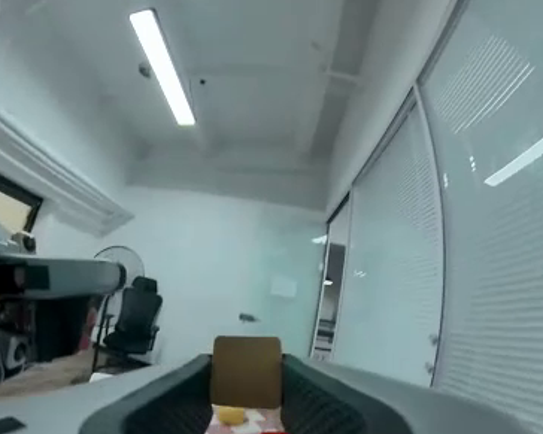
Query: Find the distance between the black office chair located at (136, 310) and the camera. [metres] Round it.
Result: 2.30 metres
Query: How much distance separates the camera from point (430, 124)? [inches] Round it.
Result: 36 inches
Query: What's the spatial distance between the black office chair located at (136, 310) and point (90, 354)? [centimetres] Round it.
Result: 94 centimetres
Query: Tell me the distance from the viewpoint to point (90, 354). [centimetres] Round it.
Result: 200 centimetres
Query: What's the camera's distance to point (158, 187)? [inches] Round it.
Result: 124 inches
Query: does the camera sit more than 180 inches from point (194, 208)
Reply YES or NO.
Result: NO
